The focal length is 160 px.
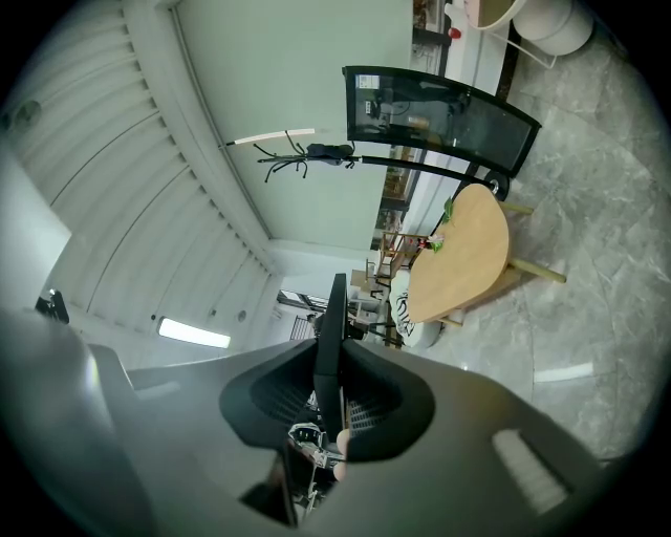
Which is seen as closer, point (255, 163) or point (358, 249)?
point (255, 163)

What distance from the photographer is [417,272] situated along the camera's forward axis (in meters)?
1.13

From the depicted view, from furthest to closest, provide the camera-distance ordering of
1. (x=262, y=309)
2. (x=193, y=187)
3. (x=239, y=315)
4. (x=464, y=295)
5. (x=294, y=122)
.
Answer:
1. (x=262, y=309)
2. (x=239, y=315)
3. (x=193, y=187)
4. (x=294, y=122)
5. (x=464, y=295)

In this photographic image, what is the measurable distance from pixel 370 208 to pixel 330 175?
61.4cm

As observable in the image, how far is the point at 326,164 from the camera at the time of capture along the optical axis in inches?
57.60

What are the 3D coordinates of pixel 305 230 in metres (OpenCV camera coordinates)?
(-0.414, -0.544, 2.481)

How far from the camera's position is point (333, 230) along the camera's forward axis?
2.33 m

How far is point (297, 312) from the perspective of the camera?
7.52m

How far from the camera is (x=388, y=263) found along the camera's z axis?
2418 millimetres

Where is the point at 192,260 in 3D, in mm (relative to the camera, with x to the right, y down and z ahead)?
(-1796, -45, 1657)

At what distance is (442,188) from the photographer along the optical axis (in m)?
1.17

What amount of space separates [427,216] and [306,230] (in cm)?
172.0

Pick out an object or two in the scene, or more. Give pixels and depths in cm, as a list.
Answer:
- table (472, 252): 51.7 cm

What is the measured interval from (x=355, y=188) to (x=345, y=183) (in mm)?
130

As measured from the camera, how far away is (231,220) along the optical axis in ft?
6.99

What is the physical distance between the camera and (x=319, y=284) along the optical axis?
12.459 feet

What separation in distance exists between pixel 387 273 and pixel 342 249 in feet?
2.78

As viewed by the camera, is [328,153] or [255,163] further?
[255,163]
